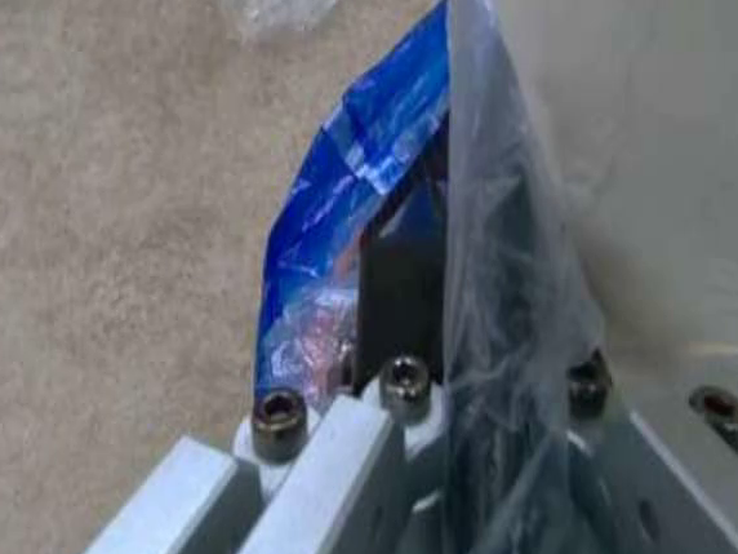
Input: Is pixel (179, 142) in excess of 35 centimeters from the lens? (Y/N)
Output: Y
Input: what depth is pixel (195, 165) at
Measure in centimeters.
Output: 51.2 centimeters
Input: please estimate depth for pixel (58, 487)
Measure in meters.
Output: 0.415 meters
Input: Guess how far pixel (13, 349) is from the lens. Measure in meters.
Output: 0.446 meters
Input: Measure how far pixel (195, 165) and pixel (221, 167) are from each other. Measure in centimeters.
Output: 2.0 centimeters
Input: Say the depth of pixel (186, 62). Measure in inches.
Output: 21.7 inches
